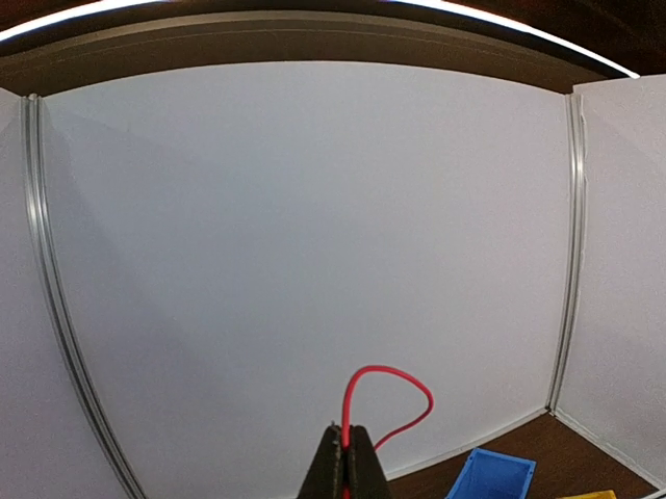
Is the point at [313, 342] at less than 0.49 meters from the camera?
Nope.
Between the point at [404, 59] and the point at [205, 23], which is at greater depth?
The point at [404, 59] is the farther one.
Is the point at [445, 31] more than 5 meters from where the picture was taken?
Nope.
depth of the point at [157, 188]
Close to 0.519 meters.
